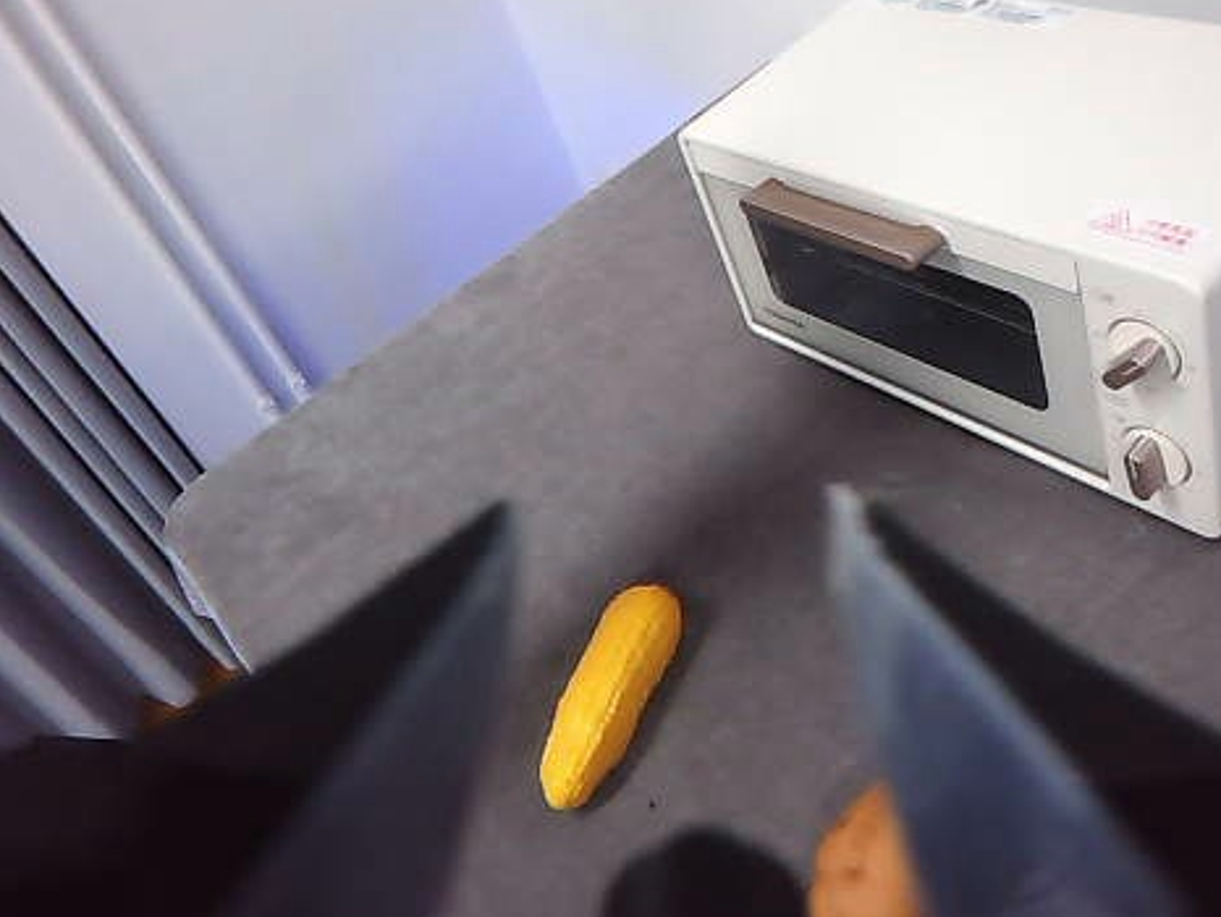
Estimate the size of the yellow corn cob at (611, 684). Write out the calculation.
Actual span ≈ 13.0 cm
Edges: (552, 807), (659, 588)
Span in the image = √((659 − 552)² + (807 − 588)²) = 244 px
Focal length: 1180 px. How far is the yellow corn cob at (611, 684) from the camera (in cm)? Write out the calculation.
Distance = focal length × actual span ÷ span in the image = 1180 × 13.0 ÷ 244 = 62.9 cm
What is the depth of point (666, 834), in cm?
61.6
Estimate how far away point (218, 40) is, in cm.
145.8
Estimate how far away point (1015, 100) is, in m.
0.671
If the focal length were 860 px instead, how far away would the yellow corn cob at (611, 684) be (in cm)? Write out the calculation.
Distance = focal length × actual span ÷ span in the image = 860 × 13.0 ÷ 244 = 45.8 cm
